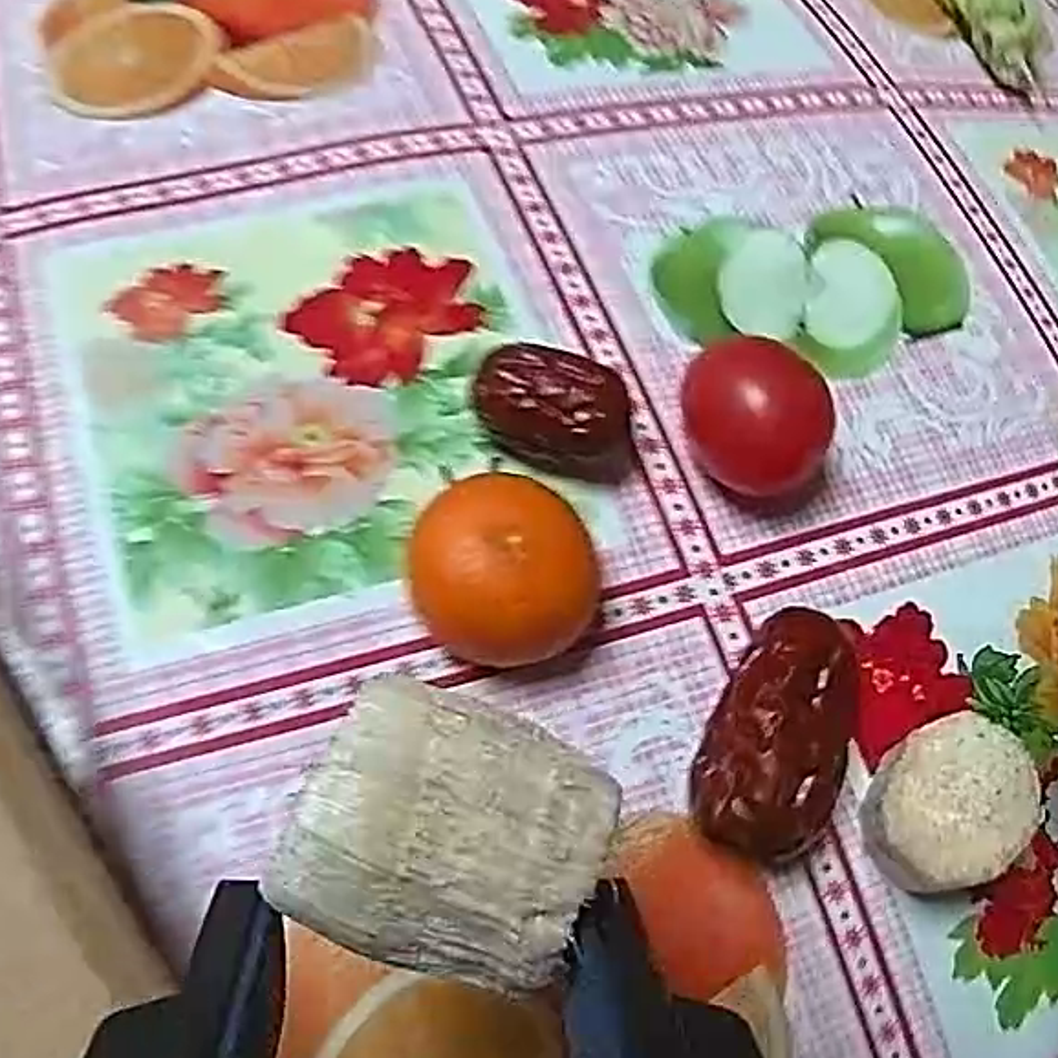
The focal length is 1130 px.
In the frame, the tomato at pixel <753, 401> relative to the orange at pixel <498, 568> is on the right.
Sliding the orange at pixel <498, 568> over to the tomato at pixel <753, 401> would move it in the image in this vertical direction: up.
